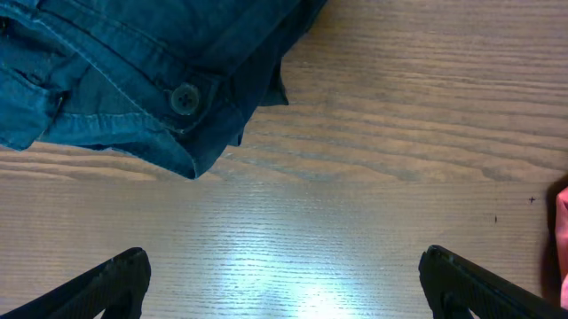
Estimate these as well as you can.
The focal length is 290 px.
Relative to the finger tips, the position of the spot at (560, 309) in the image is lower.
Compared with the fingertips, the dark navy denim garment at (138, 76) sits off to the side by 7.4 cm to the left.
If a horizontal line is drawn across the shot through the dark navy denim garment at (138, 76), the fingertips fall below it.
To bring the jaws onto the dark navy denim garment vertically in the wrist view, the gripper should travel 4.6 cm up.
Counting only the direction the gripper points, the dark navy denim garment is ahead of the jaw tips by 7.9 cm.
